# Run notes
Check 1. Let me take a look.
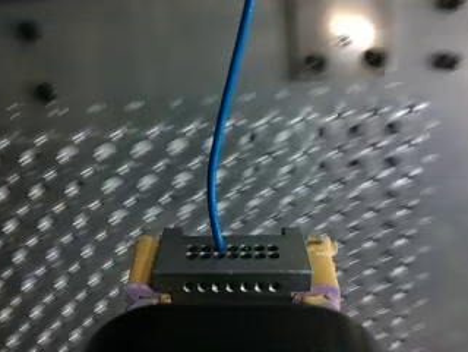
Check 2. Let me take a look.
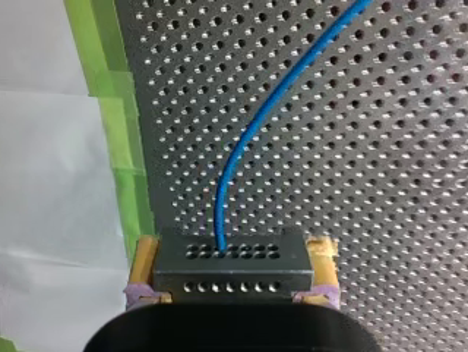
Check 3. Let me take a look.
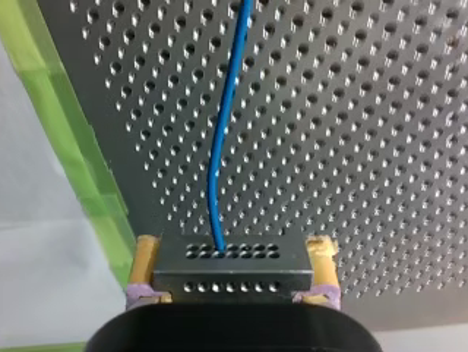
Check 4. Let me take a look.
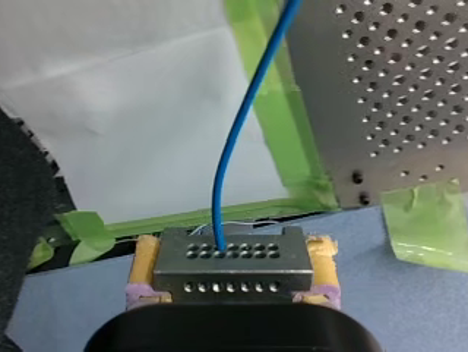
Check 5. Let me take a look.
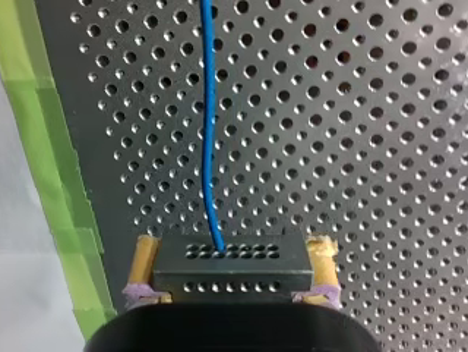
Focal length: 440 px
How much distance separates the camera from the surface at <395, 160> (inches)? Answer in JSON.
{"estimate_in": 12.4}
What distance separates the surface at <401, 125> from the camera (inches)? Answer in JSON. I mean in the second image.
{"estimate_in": 16.0}
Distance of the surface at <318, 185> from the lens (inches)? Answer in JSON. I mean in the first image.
{"estimate_in": 10.1}
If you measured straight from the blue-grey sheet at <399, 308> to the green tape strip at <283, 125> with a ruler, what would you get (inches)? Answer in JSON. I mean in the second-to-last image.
{"estimate_in": 10.6}
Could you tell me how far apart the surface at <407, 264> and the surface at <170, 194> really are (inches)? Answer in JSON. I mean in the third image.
{"estimate_in": 9.4}
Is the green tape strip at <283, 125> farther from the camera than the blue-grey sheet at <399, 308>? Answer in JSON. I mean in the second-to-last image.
{"estimate": false}
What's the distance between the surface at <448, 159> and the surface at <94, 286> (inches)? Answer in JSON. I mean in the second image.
{"estimate_in": 18.3}
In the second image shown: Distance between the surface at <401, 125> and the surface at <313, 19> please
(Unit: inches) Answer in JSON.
{"estimate_in": 4.9}
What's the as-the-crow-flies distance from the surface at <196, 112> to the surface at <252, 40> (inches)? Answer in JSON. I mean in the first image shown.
{"estimate_in": 1.8}
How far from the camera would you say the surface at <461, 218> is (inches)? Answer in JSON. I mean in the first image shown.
{"estimate_in": 10.5}
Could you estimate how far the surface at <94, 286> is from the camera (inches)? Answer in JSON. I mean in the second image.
{"estimate_in": 23.7}
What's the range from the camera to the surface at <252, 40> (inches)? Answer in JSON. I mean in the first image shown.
{"estimate_in": 8.9}
